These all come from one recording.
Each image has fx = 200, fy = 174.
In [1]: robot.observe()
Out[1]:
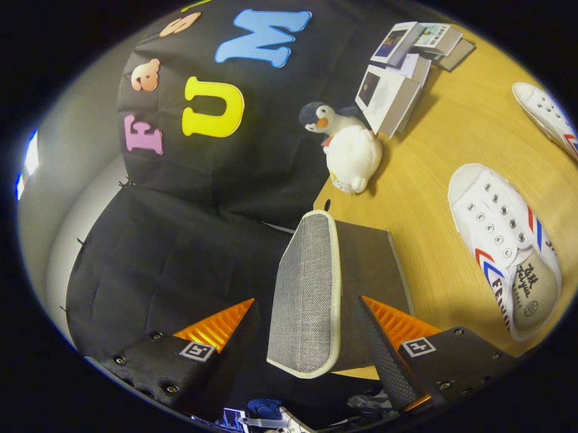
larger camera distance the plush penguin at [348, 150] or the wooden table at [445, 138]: the plush penguin
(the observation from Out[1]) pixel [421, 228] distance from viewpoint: 26.7 cm
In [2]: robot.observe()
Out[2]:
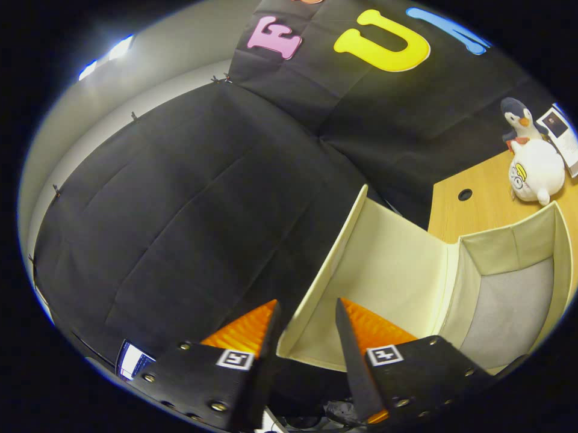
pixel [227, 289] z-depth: 55.5 cm
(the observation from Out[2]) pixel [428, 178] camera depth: 69.8 cm
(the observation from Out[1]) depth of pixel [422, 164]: 28.8 cm
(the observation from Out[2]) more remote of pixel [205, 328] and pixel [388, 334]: pixel [205, 328]
